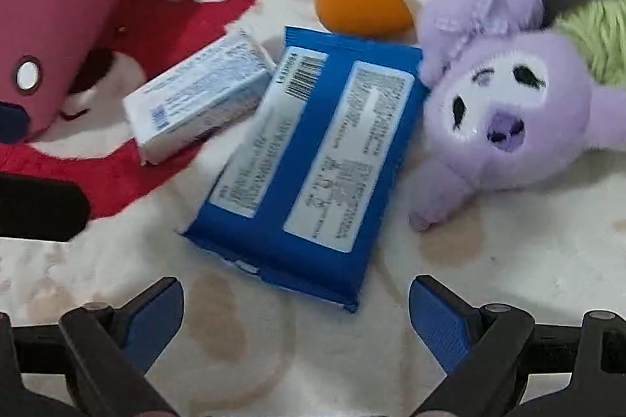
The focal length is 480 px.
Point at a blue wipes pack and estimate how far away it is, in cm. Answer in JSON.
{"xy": [311, 159], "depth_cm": 20.8}
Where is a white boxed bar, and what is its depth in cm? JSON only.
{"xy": [198, 99], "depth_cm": 23.7}
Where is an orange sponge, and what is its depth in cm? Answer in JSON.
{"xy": [361, 1], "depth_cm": 22.3}
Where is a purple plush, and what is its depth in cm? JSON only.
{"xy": [505, 105], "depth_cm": 16.5}
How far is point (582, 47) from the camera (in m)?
0.158
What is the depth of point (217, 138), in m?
0.244
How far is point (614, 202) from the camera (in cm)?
16.9
